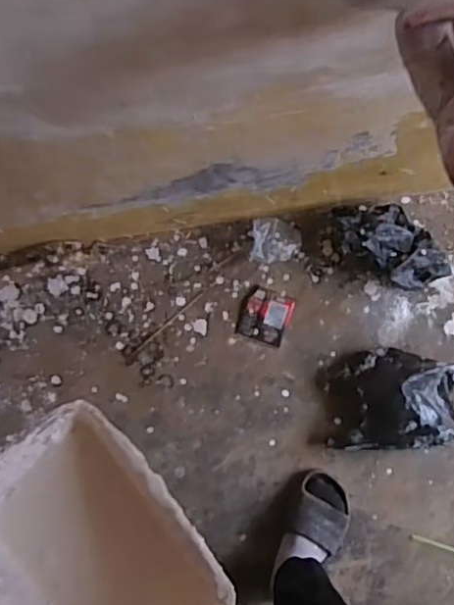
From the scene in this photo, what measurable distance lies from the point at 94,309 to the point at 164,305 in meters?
0.130

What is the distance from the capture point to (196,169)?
0.706 metres

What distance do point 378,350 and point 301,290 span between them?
17.5cm

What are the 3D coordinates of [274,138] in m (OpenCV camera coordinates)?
(0.053, -0.171, 0.654)

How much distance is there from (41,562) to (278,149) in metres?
0.495

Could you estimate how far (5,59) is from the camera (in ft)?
1.295

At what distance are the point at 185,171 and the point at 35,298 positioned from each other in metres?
0.528

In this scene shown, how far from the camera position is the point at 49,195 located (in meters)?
0.742

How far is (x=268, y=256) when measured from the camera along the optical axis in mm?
1053

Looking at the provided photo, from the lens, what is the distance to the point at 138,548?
1.270ft

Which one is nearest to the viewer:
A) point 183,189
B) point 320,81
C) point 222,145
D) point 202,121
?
point 320,81

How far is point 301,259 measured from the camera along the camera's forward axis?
1.071m

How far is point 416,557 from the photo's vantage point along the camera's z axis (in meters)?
1.058

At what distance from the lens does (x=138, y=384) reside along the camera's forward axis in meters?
1.097

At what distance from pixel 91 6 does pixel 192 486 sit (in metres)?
0.885

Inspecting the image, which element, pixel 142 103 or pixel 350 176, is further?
pixel 350 176

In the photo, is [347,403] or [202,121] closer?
[202,121]

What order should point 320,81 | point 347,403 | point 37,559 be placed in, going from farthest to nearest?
point 347,403 > point 320,81 > point 37,559

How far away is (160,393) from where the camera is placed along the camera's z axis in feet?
3.584

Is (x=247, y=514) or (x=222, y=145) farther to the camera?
(x=247, y=514)

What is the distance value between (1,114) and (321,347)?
0.722m

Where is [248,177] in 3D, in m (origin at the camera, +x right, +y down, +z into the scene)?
(0.031, -0.155, 0.787)

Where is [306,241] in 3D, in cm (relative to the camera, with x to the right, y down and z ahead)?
(14.6, -10.2, 107.0)
